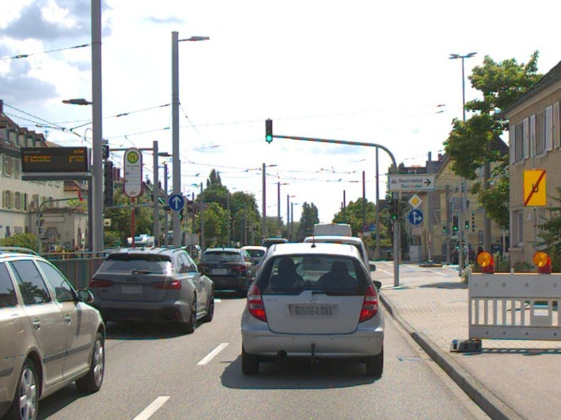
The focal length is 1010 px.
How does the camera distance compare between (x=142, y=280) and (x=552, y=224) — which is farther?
(x=552, y=224)

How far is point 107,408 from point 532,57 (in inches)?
1296

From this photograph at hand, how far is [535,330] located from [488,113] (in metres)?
30.9

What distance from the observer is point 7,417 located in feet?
25.4

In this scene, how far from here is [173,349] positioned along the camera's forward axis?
15336mm

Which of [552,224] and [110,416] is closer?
[110,416]

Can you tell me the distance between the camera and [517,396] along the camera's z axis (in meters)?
9.80

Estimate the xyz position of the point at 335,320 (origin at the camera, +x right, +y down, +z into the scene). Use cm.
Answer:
(65, 124, 1180)

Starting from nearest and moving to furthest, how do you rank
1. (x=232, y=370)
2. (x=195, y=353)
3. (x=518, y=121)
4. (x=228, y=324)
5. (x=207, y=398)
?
(x=207, y=398)
(x=232, y=370)
(x=195, y=353)
(x=228, y=324)
(x=518, y=121)

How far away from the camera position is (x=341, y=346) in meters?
11.6

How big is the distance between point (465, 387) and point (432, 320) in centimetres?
1013

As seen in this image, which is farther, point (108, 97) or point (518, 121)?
point (518, 121)

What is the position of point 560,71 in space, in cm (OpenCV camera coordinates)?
(912, -429, 3261)

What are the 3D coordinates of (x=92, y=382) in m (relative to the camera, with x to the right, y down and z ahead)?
(-1.93, 1.69, 10.33)

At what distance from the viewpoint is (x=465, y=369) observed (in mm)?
12087

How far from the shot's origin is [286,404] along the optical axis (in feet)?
32.9

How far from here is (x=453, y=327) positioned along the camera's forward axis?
63.6 feet

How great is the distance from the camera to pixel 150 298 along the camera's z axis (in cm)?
1723

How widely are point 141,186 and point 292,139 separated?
34.6 ft

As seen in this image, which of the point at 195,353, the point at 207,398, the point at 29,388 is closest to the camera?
the point at 29,388

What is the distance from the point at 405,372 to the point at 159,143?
21.7 meters

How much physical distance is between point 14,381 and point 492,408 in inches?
178

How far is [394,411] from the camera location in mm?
9605
